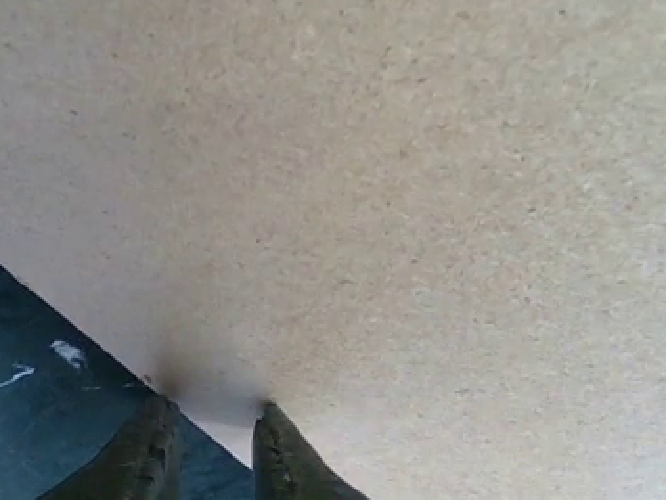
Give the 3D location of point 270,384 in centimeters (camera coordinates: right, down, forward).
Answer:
(-1.1, 2.3, 14.0)

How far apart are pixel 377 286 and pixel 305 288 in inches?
0.43

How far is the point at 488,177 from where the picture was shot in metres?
0.115

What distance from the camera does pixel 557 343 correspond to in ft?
0.471

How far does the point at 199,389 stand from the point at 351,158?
5.3 cm

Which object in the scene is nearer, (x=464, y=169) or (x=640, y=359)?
(x=464, y=169)

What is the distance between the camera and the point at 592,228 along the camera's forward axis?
125mm

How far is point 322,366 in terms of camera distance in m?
0.138

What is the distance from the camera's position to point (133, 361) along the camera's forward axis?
13.0cm

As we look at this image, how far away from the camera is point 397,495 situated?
0.175 m

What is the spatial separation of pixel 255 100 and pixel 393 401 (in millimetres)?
69

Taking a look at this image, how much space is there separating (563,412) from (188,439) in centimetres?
7.1

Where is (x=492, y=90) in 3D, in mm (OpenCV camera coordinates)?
(19, -19, 106)

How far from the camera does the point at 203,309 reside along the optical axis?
12.4cm

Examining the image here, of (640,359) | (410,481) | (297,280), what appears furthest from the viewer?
(410,481)

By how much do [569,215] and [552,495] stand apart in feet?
0.281

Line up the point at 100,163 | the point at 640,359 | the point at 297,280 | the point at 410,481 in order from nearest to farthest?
the point at 100,163 → the point at 297,280 → the point at 640,359 → the point at 410,481

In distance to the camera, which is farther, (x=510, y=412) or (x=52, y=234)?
(x=510, y=412)

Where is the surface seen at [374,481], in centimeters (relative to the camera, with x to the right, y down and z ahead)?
(0.8, 4.8, 17.0)

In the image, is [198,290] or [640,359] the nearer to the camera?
[198,290]

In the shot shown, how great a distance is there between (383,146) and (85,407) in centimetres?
7.0

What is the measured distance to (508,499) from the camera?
7.20 inches

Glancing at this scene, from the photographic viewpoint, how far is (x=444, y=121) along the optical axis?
107 millimetres
